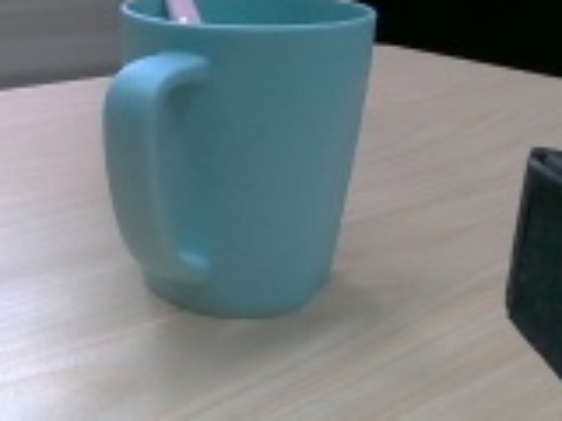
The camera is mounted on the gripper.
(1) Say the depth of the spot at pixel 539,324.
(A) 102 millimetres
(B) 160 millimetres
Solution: A
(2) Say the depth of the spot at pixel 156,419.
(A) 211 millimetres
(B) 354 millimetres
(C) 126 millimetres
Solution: A
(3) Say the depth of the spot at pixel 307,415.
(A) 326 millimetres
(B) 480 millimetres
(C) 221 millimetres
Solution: C
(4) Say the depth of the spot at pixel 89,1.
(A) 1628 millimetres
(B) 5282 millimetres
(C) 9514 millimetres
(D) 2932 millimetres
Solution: A
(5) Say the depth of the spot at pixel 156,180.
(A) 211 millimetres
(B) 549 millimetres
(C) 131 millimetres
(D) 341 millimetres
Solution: A
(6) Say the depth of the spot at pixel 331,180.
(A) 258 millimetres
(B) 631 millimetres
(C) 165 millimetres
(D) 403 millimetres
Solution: A
